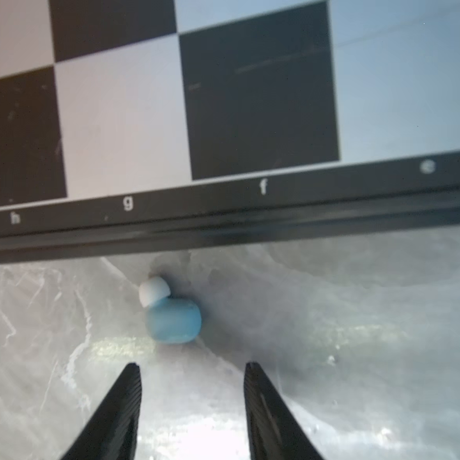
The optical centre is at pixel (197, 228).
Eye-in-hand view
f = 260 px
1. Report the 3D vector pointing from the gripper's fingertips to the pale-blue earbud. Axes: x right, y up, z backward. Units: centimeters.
(-0.6, 1.8, -0.3)
